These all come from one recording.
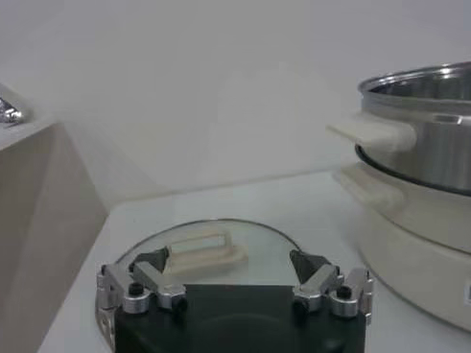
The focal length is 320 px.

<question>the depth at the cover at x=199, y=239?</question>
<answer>Its depth is about 42.6 cm.</answer>
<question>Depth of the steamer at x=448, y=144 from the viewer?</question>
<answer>Close to 25.5 cm.</answer>
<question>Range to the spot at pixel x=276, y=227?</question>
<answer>Roughly 51.5 cm.</answer>
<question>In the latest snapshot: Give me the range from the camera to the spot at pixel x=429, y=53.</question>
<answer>Close to 63.4 cm.</answer>
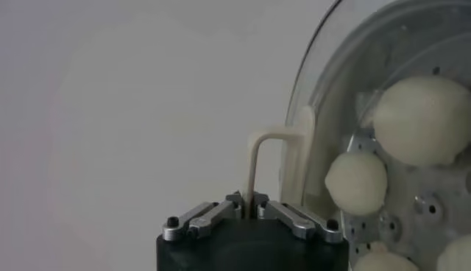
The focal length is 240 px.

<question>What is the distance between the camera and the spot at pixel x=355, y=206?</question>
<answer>About 25.7 cm.</answer>
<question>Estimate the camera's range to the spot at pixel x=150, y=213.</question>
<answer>About 54.3 cm from the camera.</answer>
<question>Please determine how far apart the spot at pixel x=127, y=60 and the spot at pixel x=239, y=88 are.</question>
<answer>Somewhere around 22.3 cm.</answer>
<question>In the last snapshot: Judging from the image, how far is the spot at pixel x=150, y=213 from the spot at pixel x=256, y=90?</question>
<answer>Straight line: 35.9 cm.</answer>
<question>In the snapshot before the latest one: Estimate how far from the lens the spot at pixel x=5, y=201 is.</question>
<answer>Somewhere near 65.1 cm.</answer>
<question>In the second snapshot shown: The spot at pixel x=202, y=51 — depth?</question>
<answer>47.2 cm.</answer>
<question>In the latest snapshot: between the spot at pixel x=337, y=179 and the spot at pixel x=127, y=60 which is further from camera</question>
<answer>I think the spot at pixel x=127, y=60.</answer>
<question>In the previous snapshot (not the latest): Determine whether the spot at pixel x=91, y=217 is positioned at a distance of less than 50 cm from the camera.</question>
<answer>no</answer>
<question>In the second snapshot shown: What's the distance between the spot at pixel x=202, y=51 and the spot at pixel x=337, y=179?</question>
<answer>About 34.4 cm apart.</answer>
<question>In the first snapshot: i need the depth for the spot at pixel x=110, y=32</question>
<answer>Depth: 56.0 cm.</answer>
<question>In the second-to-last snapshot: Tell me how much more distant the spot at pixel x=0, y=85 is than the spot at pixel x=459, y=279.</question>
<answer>by 26.1 cm</answer>
